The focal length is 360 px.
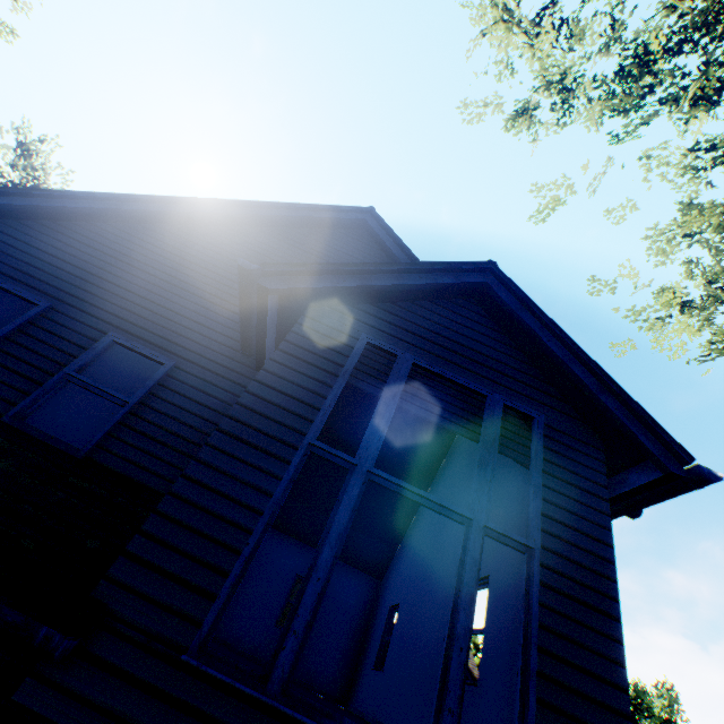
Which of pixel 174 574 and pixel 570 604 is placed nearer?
pixel 174 574

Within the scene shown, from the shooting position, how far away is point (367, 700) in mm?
9328

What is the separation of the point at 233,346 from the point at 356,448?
795cm

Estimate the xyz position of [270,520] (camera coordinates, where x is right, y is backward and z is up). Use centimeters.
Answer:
(-79, -313, -138)

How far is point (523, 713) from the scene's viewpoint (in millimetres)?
2738

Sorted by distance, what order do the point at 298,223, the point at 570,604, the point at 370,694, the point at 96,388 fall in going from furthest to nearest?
1. the point at 370,694
2. the point at 298,223
3. the point at 96,388
4. the point at 570,604

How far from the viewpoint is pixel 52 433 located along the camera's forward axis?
8.78 meters

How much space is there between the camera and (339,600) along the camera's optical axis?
40.6ft

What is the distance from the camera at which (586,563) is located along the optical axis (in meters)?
3.53

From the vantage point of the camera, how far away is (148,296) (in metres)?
5.69

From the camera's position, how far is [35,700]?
86.0 inches

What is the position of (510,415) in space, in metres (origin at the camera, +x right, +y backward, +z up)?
(2.45, -5.97, -0.89)

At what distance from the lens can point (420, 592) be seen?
29.9 feet

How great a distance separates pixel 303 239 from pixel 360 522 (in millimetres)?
9925

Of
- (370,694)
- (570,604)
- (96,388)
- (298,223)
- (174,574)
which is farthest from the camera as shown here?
(370,694)

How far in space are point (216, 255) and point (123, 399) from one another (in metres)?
3.23

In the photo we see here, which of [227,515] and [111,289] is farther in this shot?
[111,289]

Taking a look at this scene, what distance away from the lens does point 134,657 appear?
7.86 feet

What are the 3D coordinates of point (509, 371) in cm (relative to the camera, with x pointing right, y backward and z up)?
(201, -493, -13)

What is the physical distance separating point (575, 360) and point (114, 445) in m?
5.69

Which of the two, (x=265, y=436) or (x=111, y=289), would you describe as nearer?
(x=265, y=436)

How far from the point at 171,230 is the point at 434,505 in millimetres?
6608

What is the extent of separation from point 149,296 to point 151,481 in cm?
301
